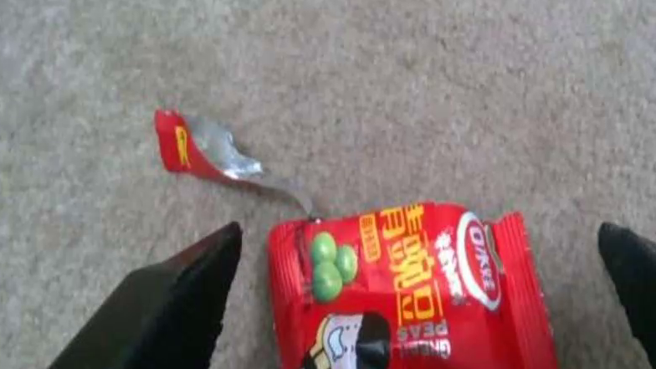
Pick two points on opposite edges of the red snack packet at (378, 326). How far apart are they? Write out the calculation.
True size: about 7.4 cm
Edges: (277, 347), (541, 293)
Size in pixels = sqrt((541 - 277)^2 + (347 - 293)^2) = 269 px
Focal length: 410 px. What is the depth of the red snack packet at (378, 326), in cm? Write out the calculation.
Depth = focal length * true size / size in pixels = 410 * 7.4 / 269 = 11.3 cm
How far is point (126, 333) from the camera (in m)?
0.076
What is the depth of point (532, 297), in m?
0.113
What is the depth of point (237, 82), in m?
0.155
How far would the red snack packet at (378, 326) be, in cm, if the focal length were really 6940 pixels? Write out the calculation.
Depth = focal length * true size / size in pixels = 6940 * 7.4 / 269 = 190.9 cm
